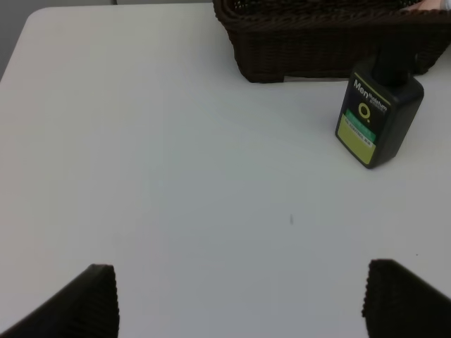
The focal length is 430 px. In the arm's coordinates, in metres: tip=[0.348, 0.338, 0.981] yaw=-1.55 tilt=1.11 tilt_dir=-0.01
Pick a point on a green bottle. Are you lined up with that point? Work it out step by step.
Green bottle: pixel (377, 116)
Spot straight below the gripper: below the picture
Gap right in the picture: about 0.140 m
Gap up in the picture: about 0.227 m
Picture right, in the arm's axes = (cos(yaw), sin(yaw)) = (cos(-1.55), sin(-1.55)) = (0.021, -1.000)
Picture up, in the arm's axes = (-sin(yaw), cos(yaw)) = (1.000, 0.021)
Move = gap right * picture right + gap up * picture up = 0.140 * (0.021, -1.000) + 0.227 * (1.000, 0.021) = (0.230, -0.135) m
Target = tip + move = (0.348, 0.338) + (0.230, -0.135) = (0.578, 0.203) m
Length of the move = sqrt(0.230^2 + (-0.135)^2) = 0.267 m
Lined up (within 0.02 m)? 0.267 >= 0.02, so no
